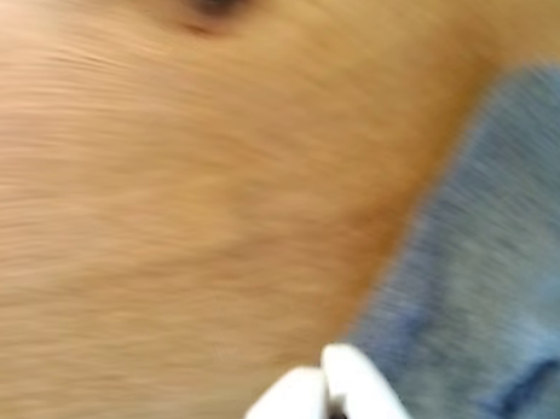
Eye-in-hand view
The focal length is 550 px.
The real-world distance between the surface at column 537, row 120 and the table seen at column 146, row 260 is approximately 5.1 inches.
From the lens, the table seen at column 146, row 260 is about 5.7 inches away.
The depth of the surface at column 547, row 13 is 6.5 inches.
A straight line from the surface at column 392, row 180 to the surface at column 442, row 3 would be 2.3 inches long.
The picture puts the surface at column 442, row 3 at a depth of 6.1 inches.
